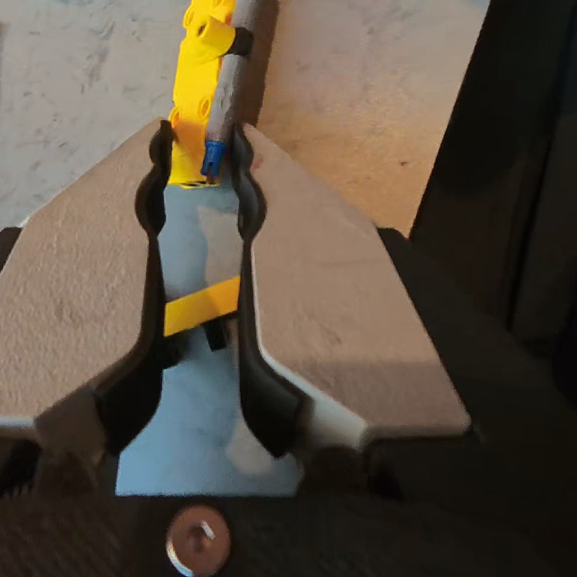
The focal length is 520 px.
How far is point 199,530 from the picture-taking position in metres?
0.058

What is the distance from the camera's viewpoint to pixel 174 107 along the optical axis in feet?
0.495

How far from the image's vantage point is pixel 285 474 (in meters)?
0.147

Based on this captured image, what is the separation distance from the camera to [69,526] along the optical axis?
0.177 feet

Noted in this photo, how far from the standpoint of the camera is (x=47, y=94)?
157 millimetres

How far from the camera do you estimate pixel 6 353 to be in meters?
0.070

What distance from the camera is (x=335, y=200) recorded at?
10.3cm

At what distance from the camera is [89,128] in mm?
155
